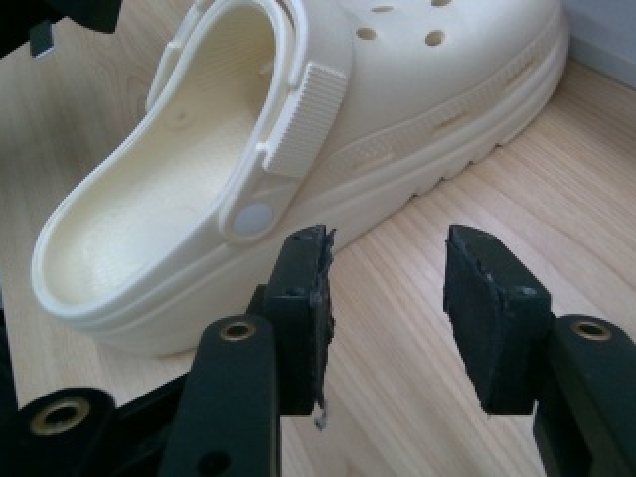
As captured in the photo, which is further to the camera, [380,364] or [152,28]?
[152,28]

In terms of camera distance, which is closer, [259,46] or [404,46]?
[404,46]

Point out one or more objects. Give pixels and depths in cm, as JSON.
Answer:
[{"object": "clog", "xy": [231, 128], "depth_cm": 21.3}]

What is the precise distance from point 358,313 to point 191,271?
71 millimetres

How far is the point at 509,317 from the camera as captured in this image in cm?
7.1

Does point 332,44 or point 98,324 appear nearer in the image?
point 332,44

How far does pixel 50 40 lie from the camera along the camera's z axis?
15.53 inches

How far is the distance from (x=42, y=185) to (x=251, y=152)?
0.748 ft

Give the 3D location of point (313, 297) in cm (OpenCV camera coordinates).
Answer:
(-0.1, 1.0, 7.4)

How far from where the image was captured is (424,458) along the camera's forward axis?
15.3 cm

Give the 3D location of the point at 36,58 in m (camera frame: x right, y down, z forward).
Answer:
(-0.240, -0.154, 0.388)

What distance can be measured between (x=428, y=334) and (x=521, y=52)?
0.398ft

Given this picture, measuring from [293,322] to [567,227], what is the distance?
14.8cm

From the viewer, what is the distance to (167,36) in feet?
1.113

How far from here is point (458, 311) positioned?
93 mm

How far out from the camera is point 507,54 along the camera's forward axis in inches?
6.55

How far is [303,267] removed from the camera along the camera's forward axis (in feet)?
0.274

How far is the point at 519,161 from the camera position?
7.63 inches
